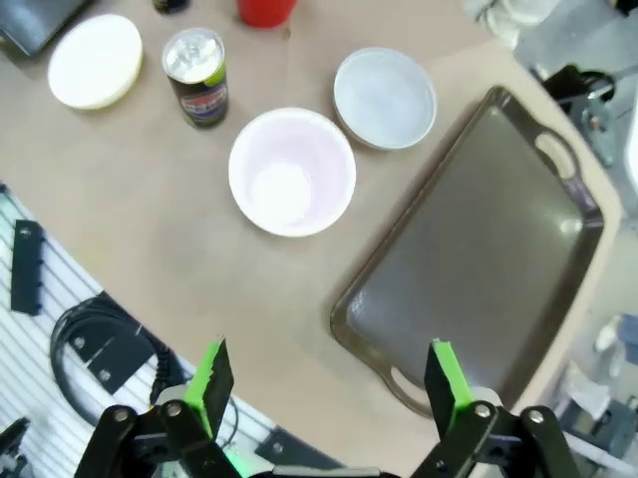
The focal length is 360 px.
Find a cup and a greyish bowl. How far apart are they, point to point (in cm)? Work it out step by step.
Cup: pixel (292, 170), depth ≈ 38.0 cm
Greyish bowl: pixel (384, 97), depth ≈ 39.8 cm
Gap in the image plane ≈ 14.1 cm
Depth gap = 39.8 - 38.0 = 1.8 cm
Total distance = √(gap in the image plane² + depth gap²) = √(14.1² + 1.8²) = 14.2 cm
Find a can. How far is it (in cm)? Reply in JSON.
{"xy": [197, 77], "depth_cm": 25.0}
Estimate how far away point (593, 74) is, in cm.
118.6
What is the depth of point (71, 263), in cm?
46.1
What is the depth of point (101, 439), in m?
0.07
